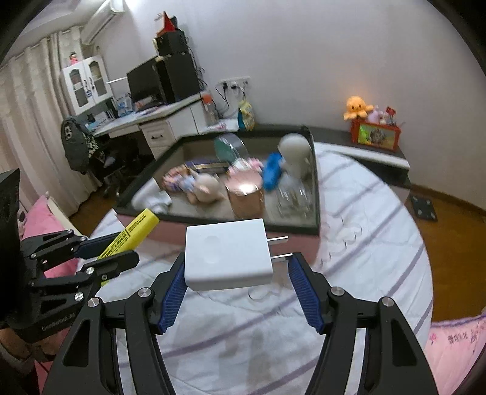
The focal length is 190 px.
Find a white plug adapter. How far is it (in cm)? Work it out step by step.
Pixel: (228, 254)
Edges: (185, 260), (269, 251)
Span in the image = sqrt((269 - 185)**2 + (260 - 251)**2) = 84 px
True span ~ 4.7 cm
Distance = focal length * true span / span in the image = 190 * 4.7 / 84 = 10.6 cm
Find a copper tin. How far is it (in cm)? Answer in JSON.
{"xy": [245, 197], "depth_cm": 21.3}
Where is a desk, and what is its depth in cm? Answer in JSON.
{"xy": [158, 121], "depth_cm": 105.1}
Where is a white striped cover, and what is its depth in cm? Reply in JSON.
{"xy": [358, 243], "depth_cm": 18.7}
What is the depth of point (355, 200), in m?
0.23
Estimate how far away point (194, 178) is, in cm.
29.2
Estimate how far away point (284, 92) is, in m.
1.11
